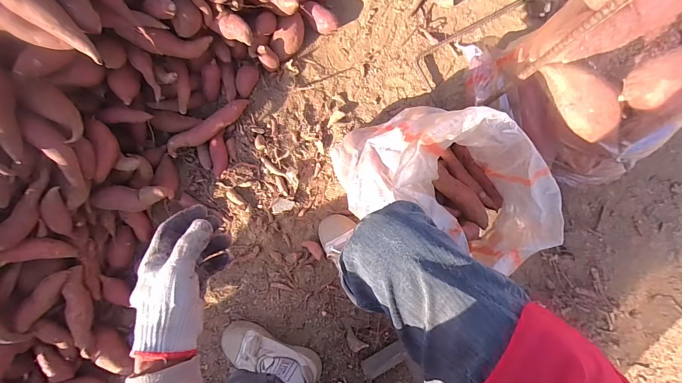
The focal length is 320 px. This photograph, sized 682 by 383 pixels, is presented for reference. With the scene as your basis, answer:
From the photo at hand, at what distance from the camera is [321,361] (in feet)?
2.42

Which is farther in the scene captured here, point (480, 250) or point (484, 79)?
point (484, 79)

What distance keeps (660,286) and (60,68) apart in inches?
52.11

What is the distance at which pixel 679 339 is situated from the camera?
720mm

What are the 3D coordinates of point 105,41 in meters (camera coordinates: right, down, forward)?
(-0.454, -0.291, 0.624)

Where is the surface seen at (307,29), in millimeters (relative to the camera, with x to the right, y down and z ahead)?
(-86, -413, 820)

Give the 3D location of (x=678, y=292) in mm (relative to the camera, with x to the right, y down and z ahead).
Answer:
(762, 228, 730)

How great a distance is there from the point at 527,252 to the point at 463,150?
212mm

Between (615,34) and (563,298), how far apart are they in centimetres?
55.4

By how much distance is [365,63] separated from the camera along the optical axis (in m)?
0.81

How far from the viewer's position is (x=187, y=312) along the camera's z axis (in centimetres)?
31.0

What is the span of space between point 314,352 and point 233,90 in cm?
66.7

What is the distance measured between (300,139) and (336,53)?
0.799 ft

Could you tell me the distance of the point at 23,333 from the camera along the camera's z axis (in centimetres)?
62.8

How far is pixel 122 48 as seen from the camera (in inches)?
25.72

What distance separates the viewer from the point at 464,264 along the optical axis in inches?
13.29

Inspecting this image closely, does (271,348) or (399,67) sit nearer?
(271,348)

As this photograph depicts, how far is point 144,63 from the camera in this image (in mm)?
689

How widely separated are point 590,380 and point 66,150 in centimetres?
85.2

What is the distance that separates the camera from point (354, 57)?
821mm

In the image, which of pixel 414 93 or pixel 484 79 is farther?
pixel 414 93
